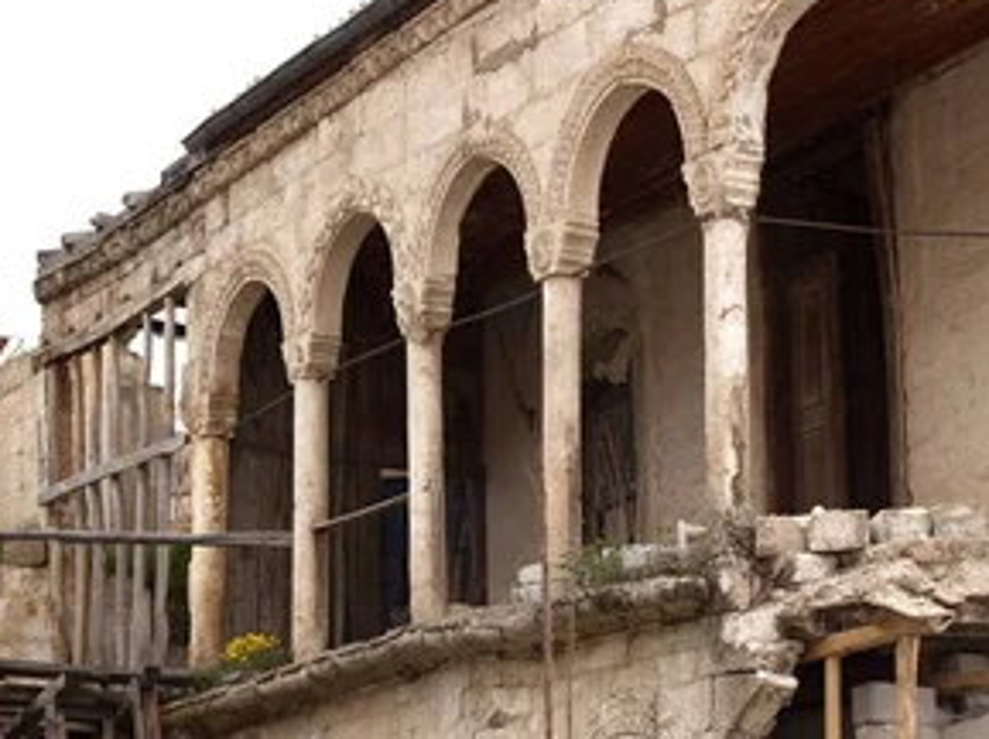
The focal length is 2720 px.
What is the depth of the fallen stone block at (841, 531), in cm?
1426.6
